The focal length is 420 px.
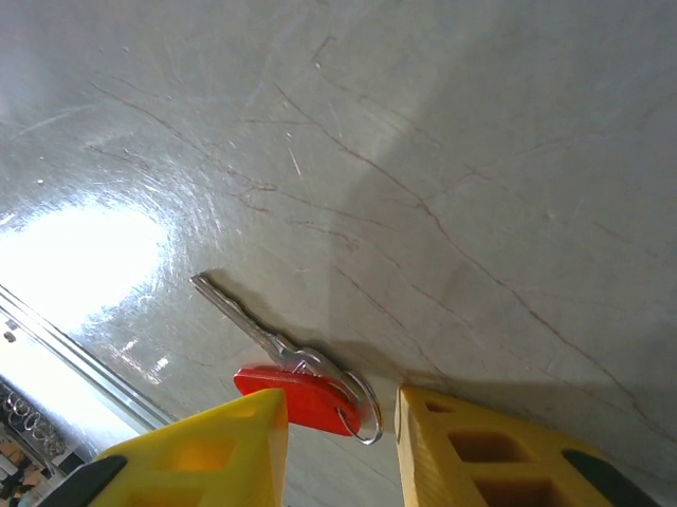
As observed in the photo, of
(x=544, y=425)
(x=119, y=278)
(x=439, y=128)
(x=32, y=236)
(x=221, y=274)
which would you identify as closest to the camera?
(x=439, y=128)

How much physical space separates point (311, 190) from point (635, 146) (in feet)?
0.148

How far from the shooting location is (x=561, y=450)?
63mm

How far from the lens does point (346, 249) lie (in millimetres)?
75

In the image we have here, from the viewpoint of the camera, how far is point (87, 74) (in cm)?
8.6

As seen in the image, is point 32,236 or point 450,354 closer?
point 450,354

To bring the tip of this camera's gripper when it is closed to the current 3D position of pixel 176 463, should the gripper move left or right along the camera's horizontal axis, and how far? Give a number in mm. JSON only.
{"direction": "left", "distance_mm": 28}

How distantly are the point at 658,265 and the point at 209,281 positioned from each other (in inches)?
3.66

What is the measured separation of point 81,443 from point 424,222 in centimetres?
60.9

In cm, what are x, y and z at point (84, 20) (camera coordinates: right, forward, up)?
(-4.6, 7.7, 4.4)

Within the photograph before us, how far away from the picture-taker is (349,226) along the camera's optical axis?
7.2 centimetres

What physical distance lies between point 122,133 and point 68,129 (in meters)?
0.023

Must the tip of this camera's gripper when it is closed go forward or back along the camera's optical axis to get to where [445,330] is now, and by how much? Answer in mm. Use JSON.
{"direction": "back", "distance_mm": 19}

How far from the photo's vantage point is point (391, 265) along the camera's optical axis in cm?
7.1

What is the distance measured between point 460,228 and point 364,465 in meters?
0.093

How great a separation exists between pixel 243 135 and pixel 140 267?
7.4cm

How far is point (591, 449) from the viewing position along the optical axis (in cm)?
6.4

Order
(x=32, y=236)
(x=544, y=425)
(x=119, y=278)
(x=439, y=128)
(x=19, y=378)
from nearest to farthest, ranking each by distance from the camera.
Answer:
(x=439, y=128) < (x=544, y=425) < (x=119, y=278) < (x=32, y=236) < (x=19, y=378)

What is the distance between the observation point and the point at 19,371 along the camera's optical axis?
44.0 centimetres

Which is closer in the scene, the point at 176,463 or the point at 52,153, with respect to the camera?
the point at 176,463

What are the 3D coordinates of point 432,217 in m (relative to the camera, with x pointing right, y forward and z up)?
(0.015, 0.062, 0.006)

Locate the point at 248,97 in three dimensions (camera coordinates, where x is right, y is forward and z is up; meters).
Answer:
(-0.014, 0.067, 0.025)

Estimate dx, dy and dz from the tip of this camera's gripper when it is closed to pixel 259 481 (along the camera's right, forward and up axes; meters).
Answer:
(-0.013, -0.027, -0.001)

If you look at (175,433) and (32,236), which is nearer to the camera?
(175,433)

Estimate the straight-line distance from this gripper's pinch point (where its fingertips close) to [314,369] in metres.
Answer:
0.012

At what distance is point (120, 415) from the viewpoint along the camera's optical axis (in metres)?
0.288

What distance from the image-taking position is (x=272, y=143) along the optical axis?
7.0 cm
